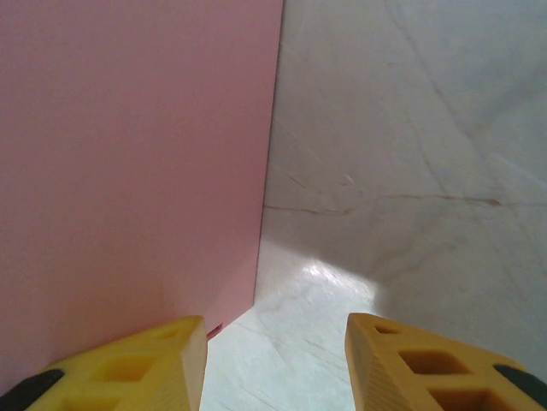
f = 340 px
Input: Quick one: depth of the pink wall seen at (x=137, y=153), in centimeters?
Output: 6.8cm or so.
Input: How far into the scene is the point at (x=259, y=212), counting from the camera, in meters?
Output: Roughly 0.114m from the viewpoint.
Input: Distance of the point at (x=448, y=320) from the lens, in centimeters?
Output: 8.8cm or so.
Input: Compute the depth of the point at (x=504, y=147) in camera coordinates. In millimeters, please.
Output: Depth: 72mm.
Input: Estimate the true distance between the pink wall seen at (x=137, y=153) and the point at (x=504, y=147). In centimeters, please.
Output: They're about 7.8cm apart.
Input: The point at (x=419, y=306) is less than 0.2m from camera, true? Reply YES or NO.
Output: YES
